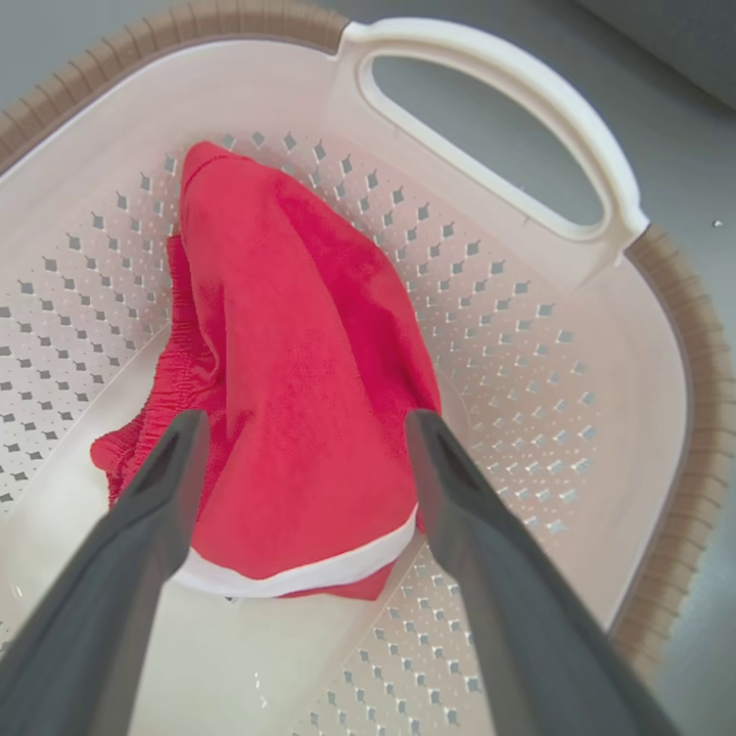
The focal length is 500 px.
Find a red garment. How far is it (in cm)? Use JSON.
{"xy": [293, 356], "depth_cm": 18.3}
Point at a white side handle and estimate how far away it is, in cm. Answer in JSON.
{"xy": [439, 42], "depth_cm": 14.4}
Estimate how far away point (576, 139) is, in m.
0.139
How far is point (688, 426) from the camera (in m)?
0.142
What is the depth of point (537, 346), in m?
0.206
